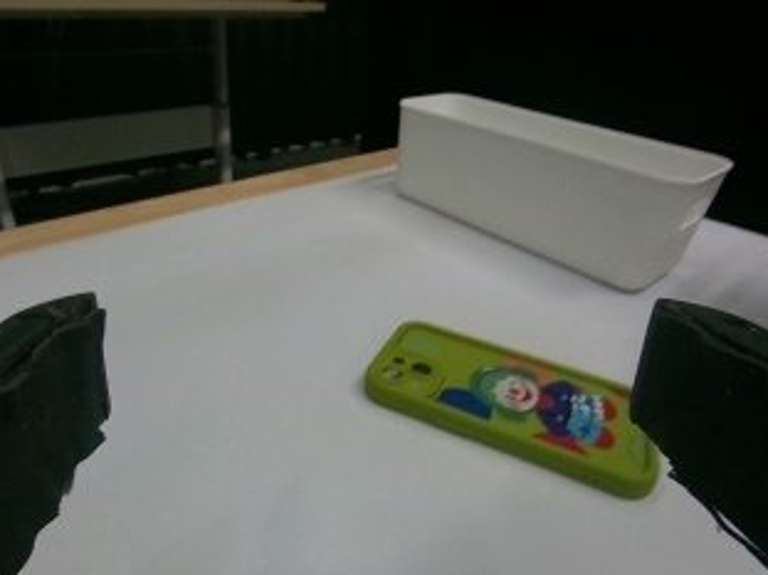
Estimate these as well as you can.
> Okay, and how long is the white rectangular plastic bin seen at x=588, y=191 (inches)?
The estimated length of the white rectangular plastic bin seen at x=588, y=191 is 10.2 in.
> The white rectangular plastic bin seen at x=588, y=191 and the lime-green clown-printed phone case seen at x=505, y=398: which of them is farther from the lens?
Of the white rectangular plastic bin seen at x=588, y=191 and the lime-green clown-printed phone case seen at x=505, y=398, the one farther from the camera is the white rectangular plastic bin.
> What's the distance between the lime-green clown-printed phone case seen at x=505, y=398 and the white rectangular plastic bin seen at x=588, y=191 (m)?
The lime-green clown-printed phone case seen at x=505, y=398 and the white rectangular plastic bin seen at x=588, y=191 sit about 0.205 m from each other.
